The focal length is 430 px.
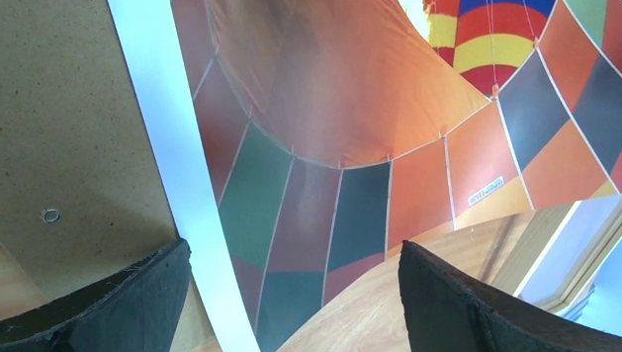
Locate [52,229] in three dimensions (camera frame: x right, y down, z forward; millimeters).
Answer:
(-75, 16, 119)

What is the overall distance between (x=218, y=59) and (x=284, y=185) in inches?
2.31

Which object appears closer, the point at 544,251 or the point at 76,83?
the point at 76,83

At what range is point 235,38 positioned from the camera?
13.7cm

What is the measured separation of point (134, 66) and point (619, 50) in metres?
0.255

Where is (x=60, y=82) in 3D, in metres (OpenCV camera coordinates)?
(-0.064, -0.024, 0.108)

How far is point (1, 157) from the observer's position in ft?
0.342

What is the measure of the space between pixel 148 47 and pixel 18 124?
0.128 feet

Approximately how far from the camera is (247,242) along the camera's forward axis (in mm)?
172

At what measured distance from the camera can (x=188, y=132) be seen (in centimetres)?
13.7

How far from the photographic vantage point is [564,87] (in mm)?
246

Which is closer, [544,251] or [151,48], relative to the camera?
[151,48]

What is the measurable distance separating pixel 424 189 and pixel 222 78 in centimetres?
13.9

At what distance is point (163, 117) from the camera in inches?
5.09

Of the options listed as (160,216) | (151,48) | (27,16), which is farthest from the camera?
(160,216)

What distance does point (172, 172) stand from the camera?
0.138m

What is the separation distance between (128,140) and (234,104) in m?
0.037

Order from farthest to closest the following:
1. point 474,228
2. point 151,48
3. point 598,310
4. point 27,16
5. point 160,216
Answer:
point 598,310 → point 474,228 → point 160,216 → point 151,48 → point 27,16

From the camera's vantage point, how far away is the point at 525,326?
0.256 ft

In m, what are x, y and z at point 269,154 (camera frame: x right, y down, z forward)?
(-0.016, -0.008, 0.163)

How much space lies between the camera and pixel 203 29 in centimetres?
12.8

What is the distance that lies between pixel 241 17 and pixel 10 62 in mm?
65

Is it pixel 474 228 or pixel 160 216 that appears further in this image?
pixel 474 228
